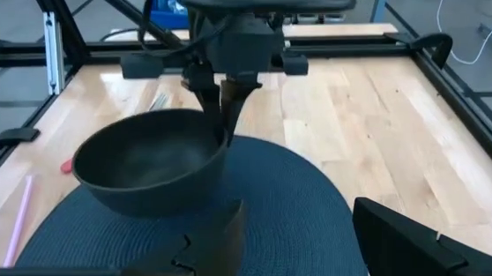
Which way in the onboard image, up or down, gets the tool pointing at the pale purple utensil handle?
Down.

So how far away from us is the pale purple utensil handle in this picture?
31.2 cm.

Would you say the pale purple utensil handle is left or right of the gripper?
Left.

